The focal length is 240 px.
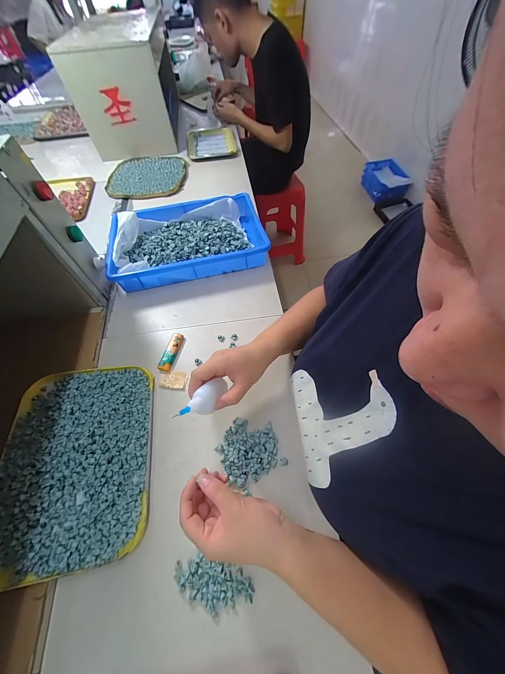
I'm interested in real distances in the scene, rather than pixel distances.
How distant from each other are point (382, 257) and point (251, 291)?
32.1 cm

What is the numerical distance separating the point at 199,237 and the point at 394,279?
485 millimetres

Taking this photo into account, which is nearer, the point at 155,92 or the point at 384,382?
the point at 384,382

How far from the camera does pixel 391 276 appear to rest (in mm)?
248

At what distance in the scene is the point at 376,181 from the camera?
2.257 meters

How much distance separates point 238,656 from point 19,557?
28.5 cm

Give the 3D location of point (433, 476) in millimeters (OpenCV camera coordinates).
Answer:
(138, 106, 180)

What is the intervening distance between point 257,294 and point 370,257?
0.940ft

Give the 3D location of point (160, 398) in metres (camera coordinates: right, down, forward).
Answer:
(-0.163, 0.109, 0.416)

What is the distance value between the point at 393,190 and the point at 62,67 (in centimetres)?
237.3

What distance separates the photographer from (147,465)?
1.166ft

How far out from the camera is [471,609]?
0.175 meters

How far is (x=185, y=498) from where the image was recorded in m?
0.265

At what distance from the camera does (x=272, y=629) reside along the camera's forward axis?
0.271 meters

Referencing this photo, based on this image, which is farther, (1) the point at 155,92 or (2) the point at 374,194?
(2) the point at 374,194

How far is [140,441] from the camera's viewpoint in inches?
14.58

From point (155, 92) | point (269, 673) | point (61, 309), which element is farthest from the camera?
point (155, 92)

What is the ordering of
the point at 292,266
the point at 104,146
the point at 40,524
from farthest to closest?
the point at 292,266
the point at 104,146
the point at 40,524

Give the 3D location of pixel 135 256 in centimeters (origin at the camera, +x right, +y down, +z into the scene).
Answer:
(-29.8, -20.4, 59.8)

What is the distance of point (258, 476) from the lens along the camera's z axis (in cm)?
35.0

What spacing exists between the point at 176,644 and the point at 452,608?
0.961 ft

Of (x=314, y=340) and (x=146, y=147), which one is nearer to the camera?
(x=314, y=340)

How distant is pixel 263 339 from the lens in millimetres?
365
